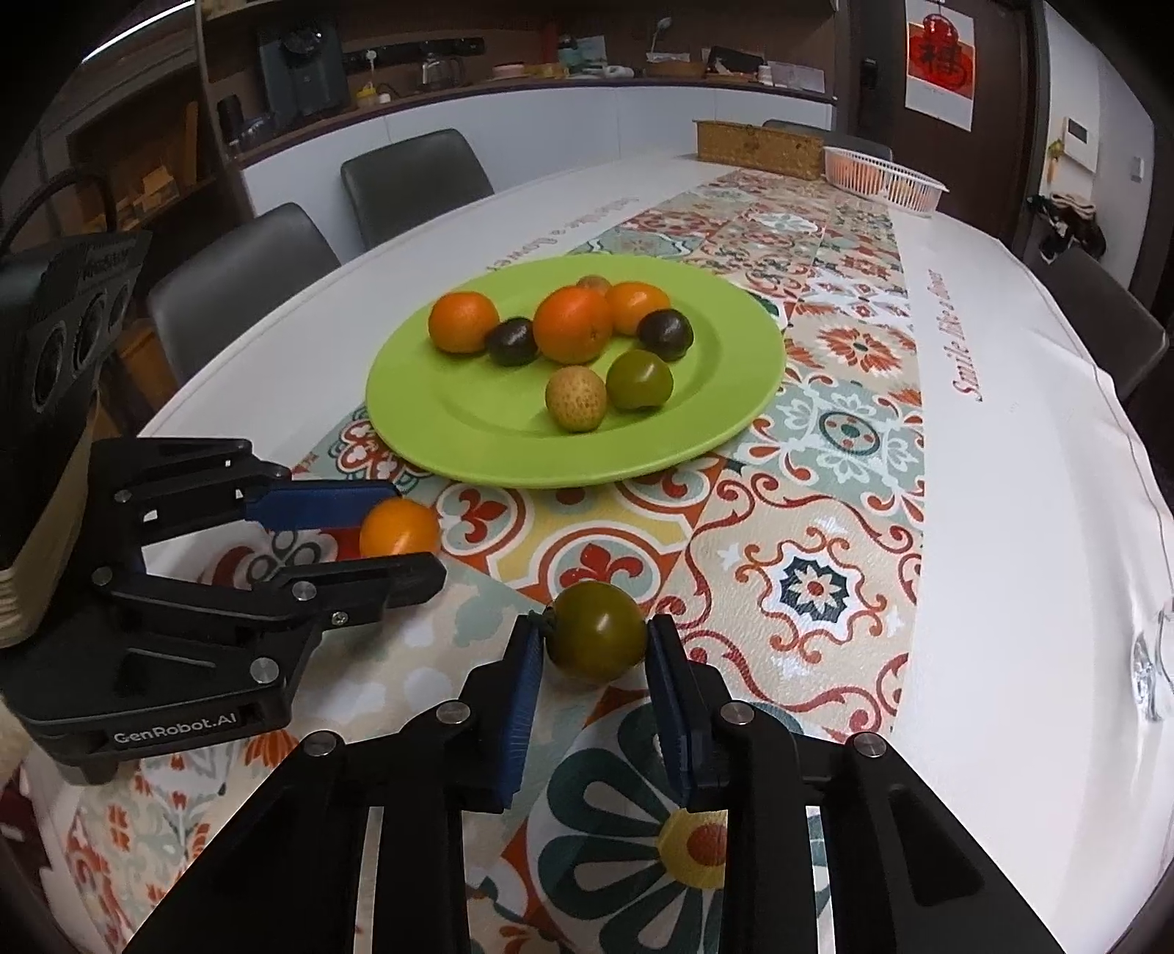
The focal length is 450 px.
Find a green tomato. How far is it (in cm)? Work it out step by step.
Position in the image: (599, 632)
Endpoints: (596, 580), (596, 684)
Size in the image = 684 - 580 = 104 px
Actual size ~ 2.6 cm
Distance from the camera = focal length * actual size / size in the image = 450 * 2.6 / 104 = 11.2 cm
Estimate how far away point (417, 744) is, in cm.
6.6
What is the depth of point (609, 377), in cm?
18.5
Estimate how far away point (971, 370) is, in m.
0.220
